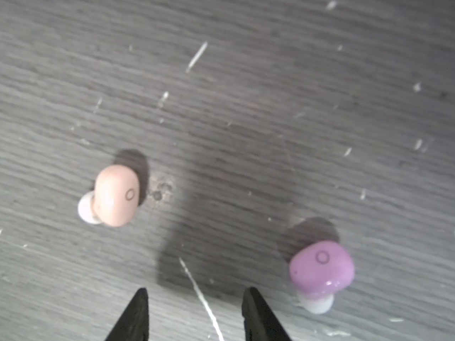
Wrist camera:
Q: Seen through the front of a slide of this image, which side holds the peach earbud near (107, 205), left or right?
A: Left
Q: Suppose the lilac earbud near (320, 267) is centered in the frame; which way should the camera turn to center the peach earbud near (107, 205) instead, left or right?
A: Left
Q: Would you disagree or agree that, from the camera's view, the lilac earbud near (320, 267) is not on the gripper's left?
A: Agree
